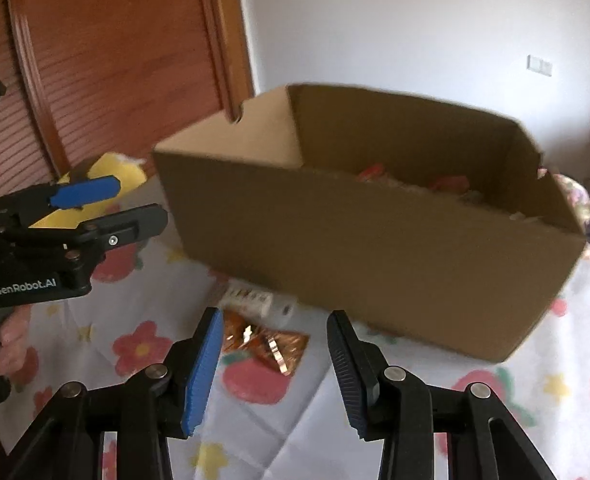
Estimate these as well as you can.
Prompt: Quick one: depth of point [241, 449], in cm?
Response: 14.9 cm.

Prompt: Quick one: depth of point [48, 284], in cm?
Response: 10.0 cm.

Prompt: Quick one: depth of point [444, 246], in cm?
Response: 14.0 cm.

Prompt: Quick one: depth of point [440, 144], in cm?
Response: 31.4 cm.

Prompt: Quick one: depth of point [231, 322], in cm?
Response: 21.8 cm.

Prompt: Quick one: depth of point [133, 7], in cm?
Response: 58.0 cm.

